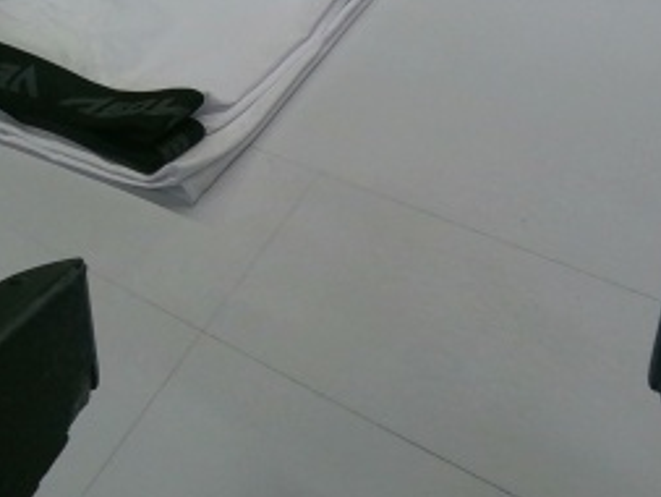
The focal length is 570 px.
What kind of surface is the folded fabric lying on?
It is lying on a smooth, pale surface with thin straight lines like tile joints.
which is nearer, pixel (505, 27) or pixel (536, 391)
Pixel (536, 391)
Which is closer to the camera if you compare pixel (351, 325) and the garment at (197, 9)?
Pixel (351, 325)
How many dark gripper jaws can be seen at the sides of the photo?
Two
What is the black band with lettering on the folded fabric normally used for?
Holding clothing up at the waist
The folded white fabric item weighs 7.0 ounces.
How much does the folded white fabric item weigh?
7.0 ounces
